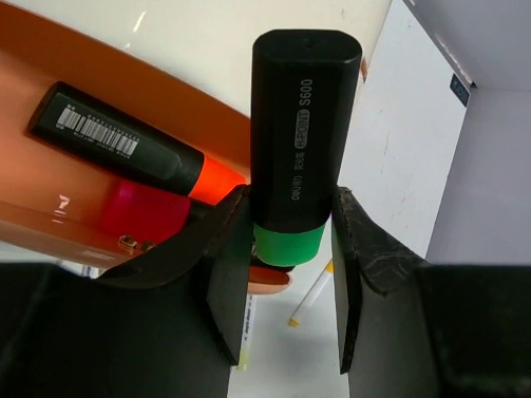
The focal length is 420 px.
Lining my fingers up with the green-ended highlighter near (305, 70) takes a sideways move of 5 mm to the right.
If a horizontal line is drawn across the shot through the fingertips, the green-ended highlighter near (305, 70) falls above it.
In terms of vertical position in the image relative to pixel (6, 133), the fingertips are further down.
